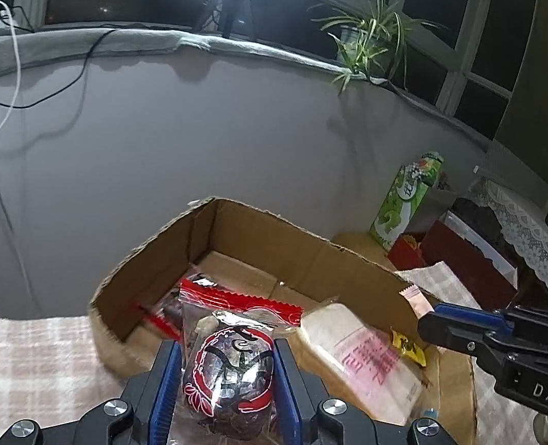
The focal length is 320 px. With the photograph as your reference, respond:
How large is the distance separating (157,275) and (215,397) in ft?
0.492

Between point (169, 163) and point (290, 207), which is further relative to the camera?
point (290, 207)

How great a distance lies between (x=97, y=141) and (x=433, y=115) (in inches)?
32.88

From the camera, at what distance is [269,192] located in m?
0.712

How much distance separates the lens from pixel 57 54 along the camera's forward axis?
1.169ft

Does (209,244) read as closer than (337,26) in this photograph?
Yes

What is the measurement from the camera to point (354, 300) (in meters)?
0.276

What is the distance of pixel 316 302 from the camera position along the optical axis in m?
0.286

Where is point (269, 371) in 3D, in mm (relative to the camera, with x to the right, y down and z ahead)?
(-1, 50, 98)

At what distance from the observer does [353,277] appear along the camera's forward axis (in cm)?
26.9

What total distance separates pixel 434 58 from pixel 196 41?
1.734 metres

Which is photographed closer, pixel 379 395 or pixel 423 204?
pixel 379 395

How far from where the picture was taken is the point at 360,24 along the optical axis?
22.83 inches

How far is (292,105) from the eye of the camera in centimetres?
60.5

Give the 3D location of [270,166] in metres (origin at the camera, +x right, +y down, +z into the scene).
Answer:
(-0.006, -0.120, 0.669)

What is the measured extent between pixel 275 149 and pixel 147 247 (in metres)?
0.492

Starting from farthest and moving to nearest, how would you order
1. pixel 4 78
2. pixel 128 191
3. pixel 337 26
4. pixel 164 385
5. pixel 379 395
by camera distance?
pixel 337 26 > pixel 128 191 > pixel 4 78 > pixel 379 395 > pixel 164 385

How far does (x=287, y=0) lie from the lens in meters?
0.546

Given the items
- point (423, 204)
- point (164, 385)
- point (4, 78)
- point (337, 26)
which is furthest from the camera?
point (423, 204)

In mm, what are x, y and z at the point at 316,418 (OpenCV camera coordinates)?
(13, 50, 70)

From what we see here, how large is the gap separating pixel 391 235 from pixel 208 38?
709 mm

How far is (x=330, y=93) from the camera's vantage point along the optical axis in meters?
0.625

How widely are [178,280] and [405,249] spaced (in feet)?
2.380
